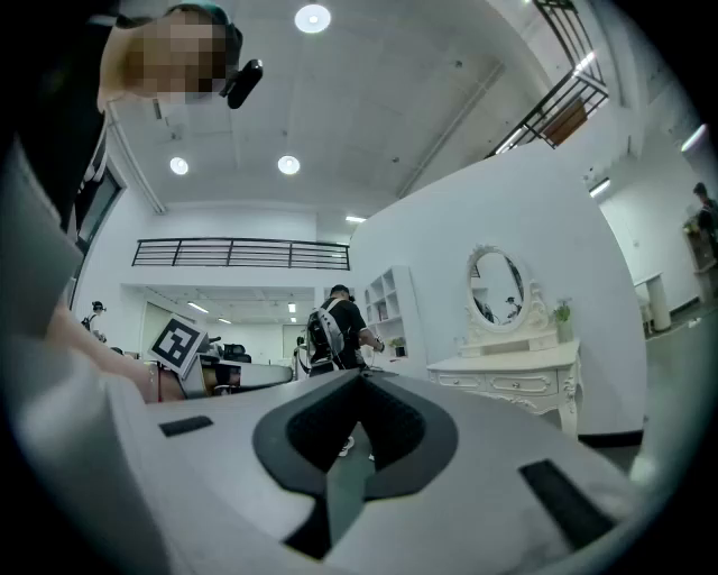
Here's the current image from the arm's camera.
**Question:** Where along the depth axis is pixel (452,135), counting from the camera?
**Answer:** 3.67 m.

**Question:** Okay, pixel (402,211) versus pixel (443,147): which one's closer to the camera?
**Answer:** Pixel (402,211).

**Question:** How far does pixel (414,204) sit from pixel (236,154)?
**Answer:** 5.00 m.

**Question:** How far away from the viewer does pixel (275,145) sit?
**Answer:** 3.49 m.

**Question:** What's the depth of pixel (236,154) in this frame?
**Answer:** 3.37 m.

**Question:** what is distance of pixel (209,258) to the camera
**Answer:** 3.32 m.

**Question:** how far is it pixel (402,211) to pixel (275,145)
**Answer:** 4.03 m.

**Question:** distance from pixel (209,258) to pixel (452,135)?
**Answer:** 7.47 m.

